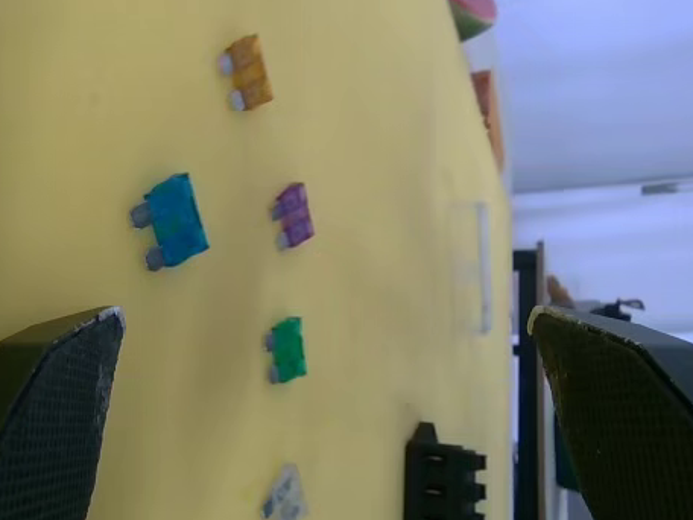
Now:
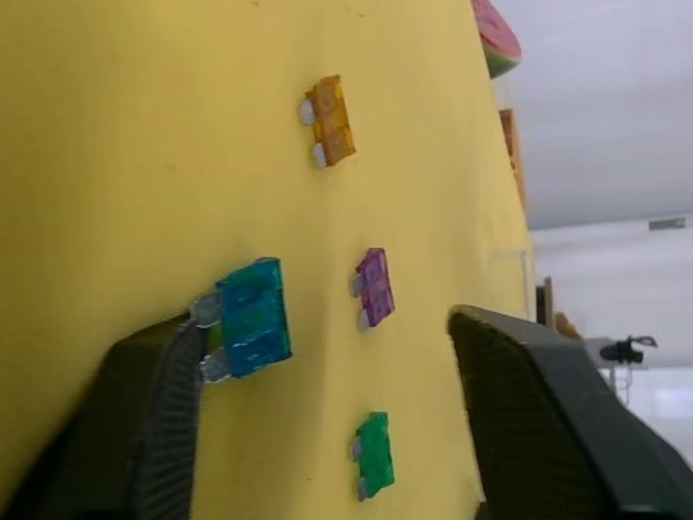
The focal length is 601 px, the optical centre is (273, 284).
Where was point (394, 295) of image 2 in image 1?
[313, 223]
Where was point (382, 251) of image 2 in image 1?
[302, 185]
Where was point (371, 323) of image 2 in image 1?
[290, 244]
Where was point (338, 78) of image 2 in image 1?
[255, 37]
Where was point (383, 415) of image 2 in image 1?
[297, 320]
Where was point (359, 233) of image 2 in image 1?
[280, 168]
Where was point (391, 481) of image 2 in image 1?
[303, 373]
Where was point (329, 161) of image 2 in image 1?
[247, 106]
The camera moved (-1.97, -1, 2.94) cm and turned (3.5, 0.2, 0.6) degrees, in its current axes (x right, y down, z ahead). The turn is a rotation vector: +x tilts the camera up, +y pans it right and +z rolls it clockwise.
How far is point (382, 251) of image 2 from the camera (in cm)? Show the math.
Same point in image 1: (302, 185)
Lens distortion: small
Without the rotation = (302, 185) rotated by (-3.5, -0.2, -0.6) degrees = (299, 222)
Shift in x = 299 - 382 = -83 px
Pixels from centre = 299 - 273 = 26 px
Depth = (focal length * move right - pixels from centre * move ahead) / shift = (601 * (-1.97) - 26 * 2.94) / (-83) = (-1183.97 - 76.44) / (-83) = -1260.41 / (-83) = 15.2 cm
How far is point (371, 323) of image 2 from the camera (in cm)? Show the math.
Same point in image 1: (290, 244)
Lens distortion: small
Without the rotation = (290, 244) rotated by (-3.5, -0.2, -0.6) degrees = (288, 281)
Shift in x = 288 - 371 = -83 px
Pixels from centre = 288 - 273 = 15 px
Depth = (focal length * move right - pixels from centre * move ahead) / shift = (601 * (-1.97) - 15 * 2.94) / (-83) = (-1183.97 - 44.1) / (-83) = -1228.07 / (-83) = 14.8 cm
